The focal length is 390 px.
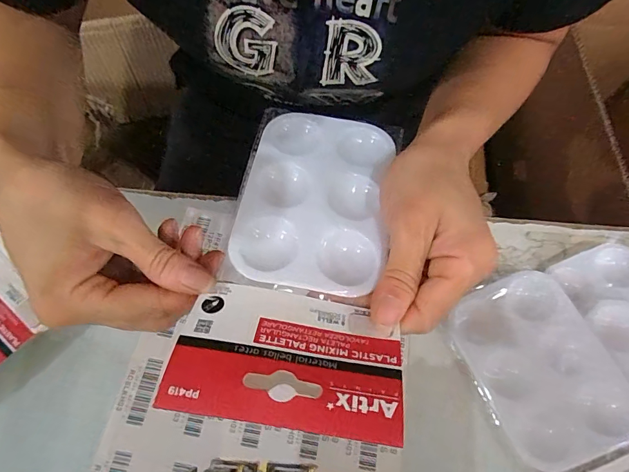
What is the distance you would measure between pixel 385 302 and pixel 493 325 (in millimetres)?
148

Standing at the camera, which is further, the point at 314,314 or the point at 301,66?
the point at 301,66

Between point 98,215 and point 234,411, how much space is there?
10.7 cm

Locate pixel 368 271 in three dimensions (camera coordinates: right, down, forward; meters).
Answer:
(0.029, 0.019, 0.208)

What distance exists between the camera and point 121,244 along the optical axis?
0.183 m

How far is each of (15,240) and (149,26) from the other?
20.49 inches

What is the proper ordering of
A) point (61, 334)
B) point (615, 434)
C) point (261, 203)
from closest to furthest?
point (261, 203) → point (615, 434) → point (61, 334)

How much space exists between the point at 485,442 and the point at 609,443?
2.98 inches

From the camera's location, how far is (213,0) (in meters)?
0.246

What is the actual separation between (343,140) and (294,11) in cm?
9.1

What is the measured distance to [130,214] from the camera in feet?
0.613

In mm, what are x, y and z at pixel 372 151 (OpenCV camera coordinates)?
(37, -54, 249)

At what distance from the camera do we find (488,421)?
0.273 meters

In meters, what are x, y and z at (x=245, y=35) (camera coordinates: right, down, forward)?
(-0.046, -0.134, 0.260)

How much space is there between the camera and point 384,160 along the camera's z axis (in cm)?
24.6

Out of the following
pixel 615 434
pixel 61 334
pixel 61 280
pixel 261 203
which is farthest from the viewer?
pixel 61 334

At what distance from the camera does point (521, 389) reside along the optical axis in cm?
27.6

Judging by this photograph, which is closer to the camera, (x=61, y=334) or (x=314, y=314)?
(x=314, y=314)

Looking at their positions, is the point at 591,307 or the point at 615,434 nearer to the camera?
the point at 615,434

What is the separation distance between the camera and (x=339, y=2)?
9.89 inches

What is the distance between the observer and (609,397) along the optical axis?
0.854ft

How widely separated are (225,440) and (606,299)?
0.301 metres

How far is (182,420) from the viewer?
0.268 m
